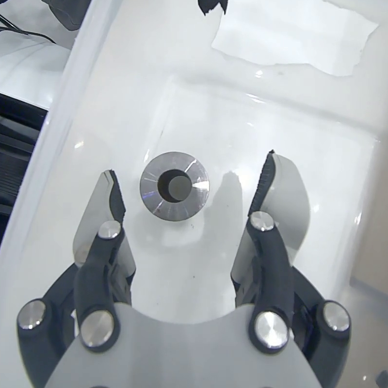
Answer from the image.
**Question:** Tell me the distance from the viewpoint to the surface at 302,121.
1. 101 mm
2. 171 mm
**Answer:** 2

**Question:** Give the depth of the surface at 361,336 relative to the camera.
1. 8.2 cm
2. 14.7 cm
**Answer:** 2

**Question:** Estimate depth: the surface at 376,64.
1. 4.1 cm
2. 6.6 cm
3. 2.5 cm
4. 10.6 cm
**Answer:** 4

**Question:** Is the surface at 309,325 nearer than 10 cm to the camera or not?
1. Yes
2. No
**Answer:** 1

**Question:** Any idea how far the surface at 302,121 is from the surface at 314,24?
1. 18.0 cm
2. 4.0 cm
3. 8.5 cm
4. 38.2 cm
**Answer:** 3

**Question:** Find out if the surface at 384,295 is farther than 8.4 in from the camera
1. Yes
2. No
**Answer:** 2

